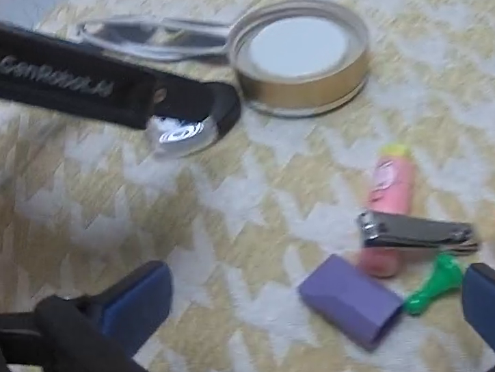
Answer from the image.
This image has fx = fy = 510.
Ignoring the half of the frame that the silver nail clipper at pixel 381,231 is in, which half remains to look at, left or right? left
If a gradient fades the image to black at its bottom edge, which of the purple rectangular block at pixel 339,292 or the silver nail clipper at pixel 381,231 would be dimmed more? the purple rectangular block
If the silver nail clipper at pixel 381,231 were pushed to the right in the image, would it end up nearer the photo's centre? no
If a horizontal line sweeps down the photo from its top edge, which would it touch first, the purple rectangular block at pixel 339,292 or the silver nail clipper at pixel 381,231? the silver nail clipper
